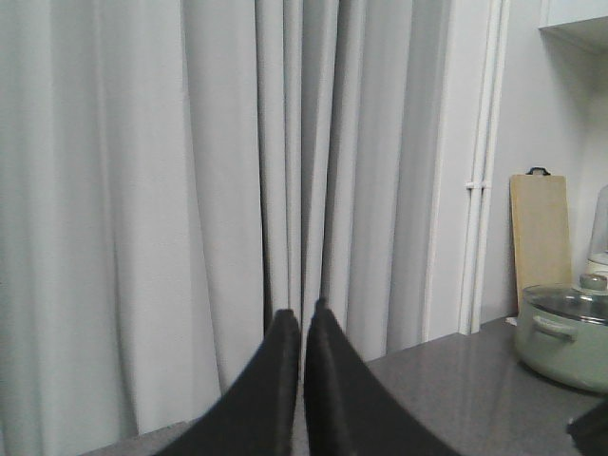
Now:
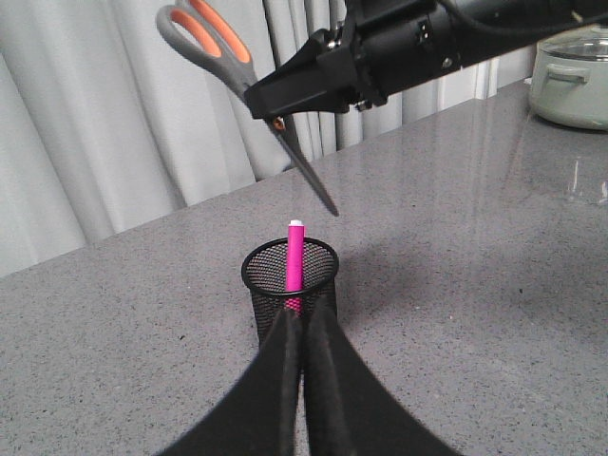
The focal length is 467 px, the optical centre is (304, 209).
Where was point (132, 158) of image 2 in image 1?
[89, 374]
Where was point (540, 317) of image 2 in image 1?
out of view
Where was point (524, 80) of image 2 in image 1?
[507, 318]
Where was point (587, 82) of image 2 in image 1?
[575, 341]
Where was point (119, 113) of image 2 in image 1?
[88, 324]
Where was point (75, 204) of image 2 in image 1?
[8, 423]
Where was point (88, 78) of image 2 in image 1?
[67, 287]
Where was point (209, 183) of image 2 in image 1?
[169, 407]
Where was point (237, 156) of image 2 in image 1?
[207, 377]
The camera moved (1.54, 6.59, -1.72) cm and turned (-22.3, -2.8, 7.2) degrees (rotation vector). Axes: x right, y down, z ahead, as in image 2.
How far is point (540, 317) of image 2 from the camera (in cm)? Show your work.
Match in image 1: out of view, so can't triangulate
Depth by eye ≈ 47.2 cm
